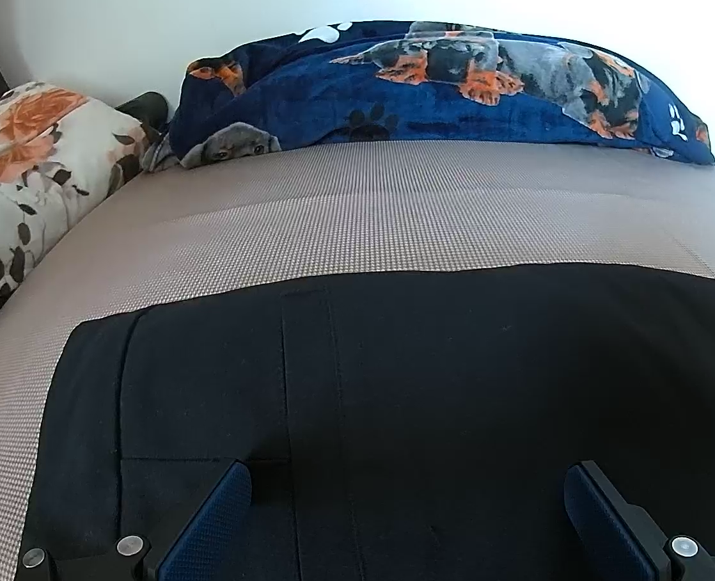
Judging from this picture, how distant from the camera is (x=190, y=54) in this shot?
0.53 m

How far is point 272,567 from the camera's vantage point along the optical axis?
3.45 inches

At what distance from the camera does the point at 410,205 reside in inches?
11.79

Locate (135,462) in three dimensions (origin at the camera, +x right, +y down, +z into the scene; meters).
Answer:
(-0.076, 0.053, 0.107)

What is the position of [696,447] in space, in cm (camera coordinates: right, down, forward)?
(11.9, 5.1, 9.1)

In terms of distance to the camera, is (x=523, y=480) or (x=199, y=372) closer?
(x=523, y=480)

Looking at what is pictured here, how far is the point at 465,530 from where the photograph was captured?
90 mm

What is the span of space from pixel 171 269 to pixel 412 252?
0.549ft

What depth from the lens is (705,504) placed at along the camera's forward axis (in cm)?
7.7

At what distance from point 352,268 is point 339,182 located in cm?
14.5

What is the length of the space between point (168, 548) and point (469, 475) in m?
0.08

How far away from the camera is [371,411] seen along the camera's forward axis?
4.55 inches

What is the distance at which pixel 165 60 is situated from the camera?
53.5 centimetres

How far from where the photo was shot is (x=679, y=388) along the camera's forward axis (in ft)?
0.35

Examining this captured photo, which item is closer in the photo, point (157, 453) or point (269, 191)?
point (157, 453)

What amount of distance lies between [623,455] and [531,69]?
46.9 centimetres

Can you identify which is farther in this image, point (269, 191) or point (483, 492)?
point (269, 191)
